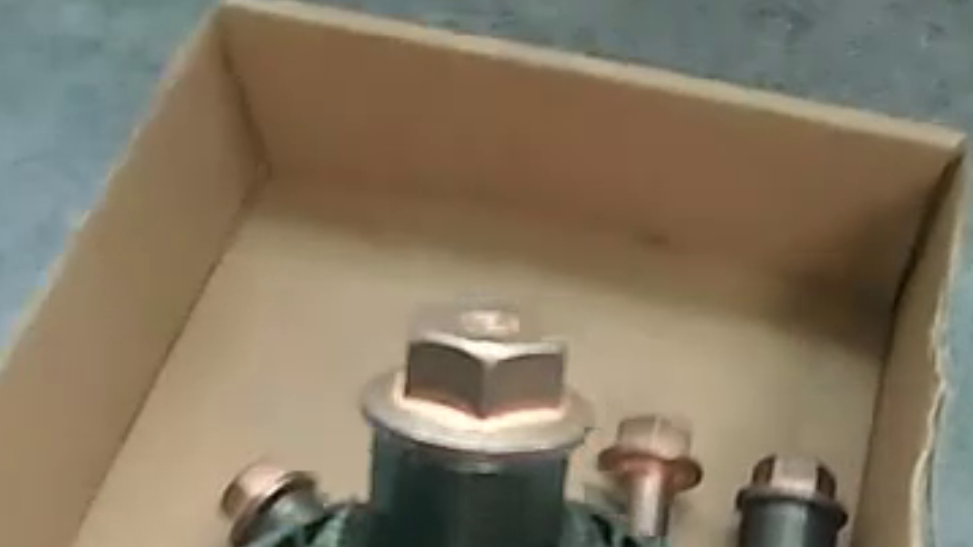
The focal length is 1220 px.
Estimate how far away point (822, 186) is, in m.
0.24
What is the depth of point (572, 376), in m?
0.26
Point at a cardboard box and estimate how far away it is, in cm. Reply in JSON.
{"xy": [735, 249], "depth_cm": 26.7}
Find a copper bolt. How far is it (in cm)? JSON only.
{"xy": [650, 466], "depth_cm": 22.9}
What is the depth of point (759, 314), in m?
0.26
